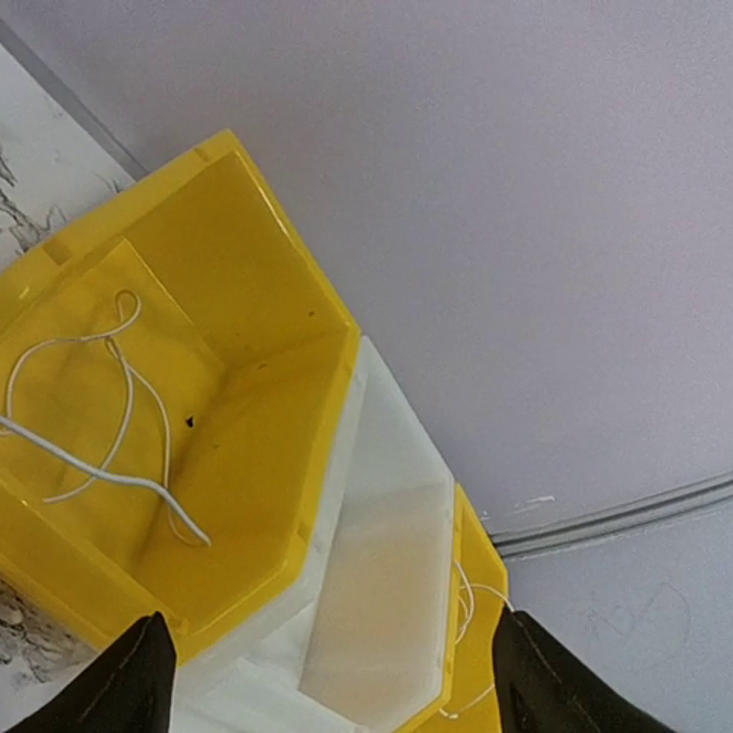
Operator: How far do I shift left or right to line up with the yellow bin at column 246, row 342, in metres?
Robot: 0.044 m to the left
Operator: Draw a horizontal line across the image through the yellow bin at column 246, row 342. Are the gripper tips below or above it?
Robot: below
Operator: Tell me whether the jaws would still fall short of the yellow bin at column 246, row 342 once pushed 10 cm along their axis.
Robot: yes
